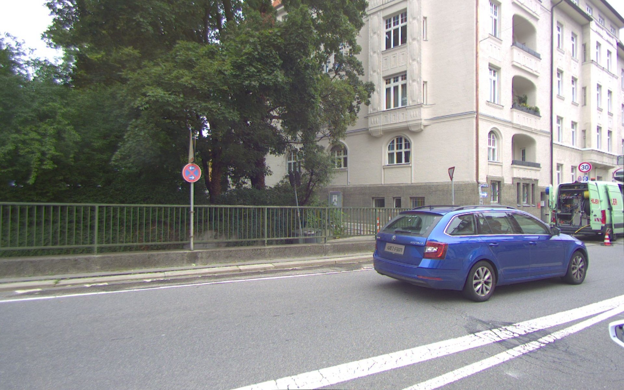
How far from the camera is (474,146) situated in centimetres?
1879

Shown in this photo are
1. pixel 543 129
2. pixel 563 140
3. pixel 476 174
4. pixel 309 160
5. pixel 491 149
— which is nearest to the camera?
pixel 309 160

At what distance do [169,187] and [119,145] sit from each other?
229 centimetres

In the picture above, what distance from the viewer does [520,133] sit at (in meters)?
22.3

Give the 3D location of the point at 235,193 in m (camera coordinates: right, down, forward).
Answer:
(-3.59, -0.18, 14.62)

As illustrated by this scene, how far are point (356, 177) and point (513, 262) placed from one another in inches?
727

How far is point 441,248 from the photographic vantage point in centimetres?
474

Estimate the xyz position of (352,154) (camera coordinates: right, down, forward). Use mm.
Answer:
(2866, -3061, 23841)

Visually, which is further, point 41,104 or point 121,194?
point 121,194

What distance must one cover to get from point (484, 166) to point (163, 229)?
1788 centimetres

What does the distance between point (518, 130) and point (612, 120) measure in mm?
17042

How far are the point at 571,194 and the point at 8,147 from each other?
2130 centimetres

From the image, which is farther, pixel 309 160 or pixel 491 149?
pixel 491 149

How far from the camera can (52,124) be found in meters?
9.57

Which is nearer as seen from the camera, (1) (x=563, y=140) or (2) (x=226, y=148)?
(2) (x=226, y=148)

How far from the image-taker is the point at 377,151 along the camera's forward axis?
74.0ft

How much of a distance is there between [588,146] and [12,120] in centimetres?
3669

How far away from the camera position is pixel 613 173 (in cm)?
1817

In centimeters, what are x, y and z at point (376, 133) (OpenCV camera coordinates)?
(430, -429, 2228)

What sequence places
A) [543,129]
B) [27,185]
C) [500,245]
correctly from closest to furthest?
[500,245] < [27,185] < [543,129]

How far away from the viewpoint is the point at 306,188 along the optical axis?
15.7m

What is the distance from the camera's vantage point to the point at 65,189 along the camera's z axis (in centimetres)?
1121

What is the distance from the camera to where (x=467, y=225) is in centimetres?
659
